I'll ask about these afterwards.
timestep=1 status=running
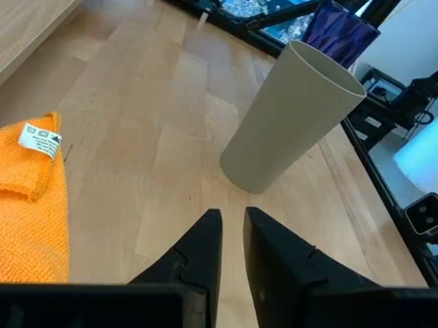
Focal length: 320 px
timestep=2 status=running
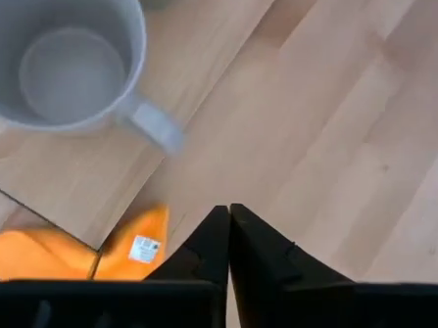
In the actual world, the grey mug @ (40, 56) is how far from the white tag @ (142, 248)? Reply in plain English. It comes to 7 inches.
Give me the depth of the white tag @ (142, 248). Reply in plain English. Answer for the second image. It's roughly 11 inches from the lens.
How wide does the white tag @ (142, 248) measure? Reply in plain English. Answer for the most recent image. Close to 1 inch.
